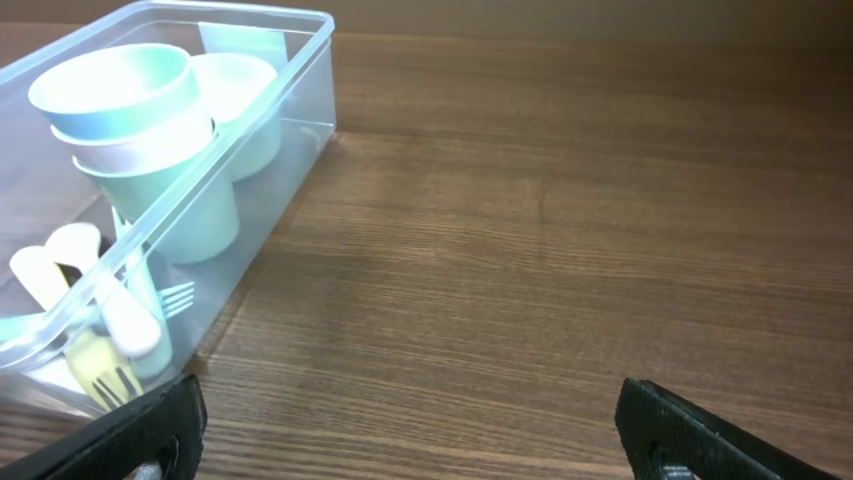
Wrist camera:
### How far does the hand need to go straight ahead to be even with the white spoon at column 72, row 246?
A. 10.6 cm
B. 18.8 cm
B

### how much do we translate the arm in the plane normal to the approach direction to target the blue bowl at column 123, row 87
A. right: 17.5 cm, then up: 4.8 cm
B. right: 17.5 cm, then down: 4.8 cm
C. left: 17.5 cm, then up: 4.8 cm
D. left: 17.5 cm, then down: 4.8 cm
C

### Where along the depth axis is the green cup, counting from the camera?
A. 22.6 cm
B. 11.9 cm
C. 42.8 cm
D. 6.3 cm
A

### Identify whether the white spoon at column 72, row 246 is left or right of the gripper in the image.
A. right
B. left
B

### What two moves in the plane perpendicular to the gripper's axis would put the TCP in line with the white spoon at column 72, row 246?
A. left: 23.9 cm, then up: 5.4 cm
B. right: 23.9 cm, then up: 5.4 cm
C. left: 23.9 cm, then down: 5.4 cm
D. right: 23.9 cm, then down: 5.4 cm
C

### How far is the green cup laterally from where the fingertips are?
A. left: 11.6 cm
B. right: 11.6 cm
A

